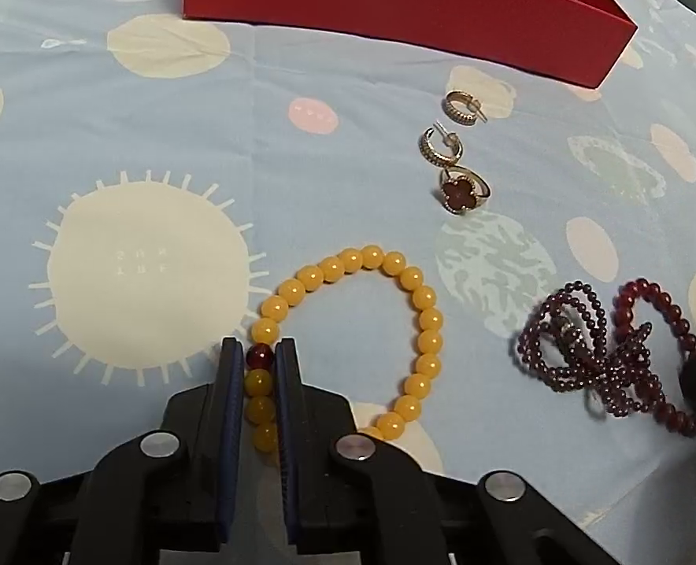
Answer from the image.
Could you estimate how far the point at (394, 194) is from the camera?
about 169 mm
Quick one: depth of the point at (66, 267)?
about 123 mm
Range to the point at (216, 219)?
about 144 mm
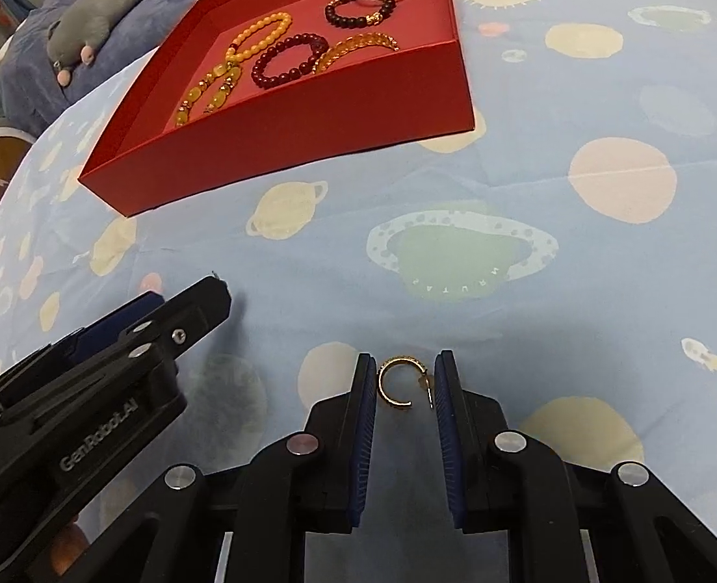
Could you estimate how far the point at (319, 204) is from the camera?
about 184 mm
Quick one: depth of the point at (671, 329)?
about 105 mm
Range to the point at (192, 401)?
about 167 mm
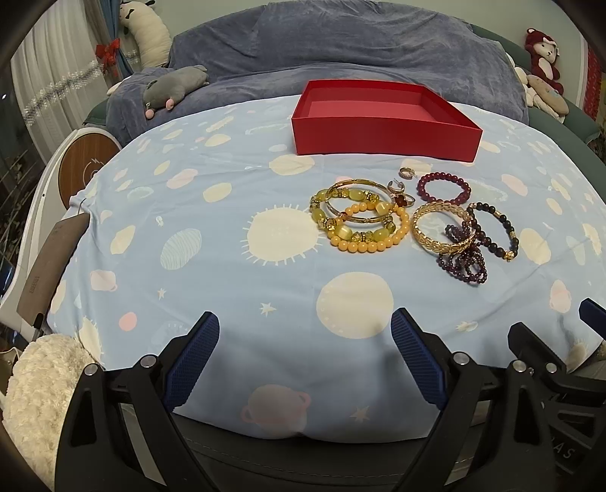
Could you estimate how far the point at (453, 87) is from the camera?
about 699 mm
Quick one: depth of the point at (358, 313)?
about 142 mm
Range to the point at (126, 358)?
about 128 mm
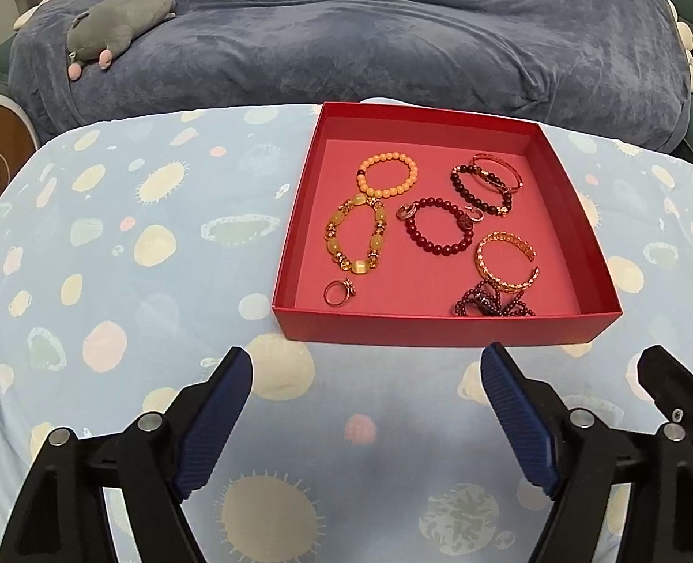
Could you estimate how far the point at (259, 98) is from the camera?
about 763 mm
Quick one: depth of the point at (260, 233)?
about 303 mm
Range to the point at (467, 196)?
about 319 mm
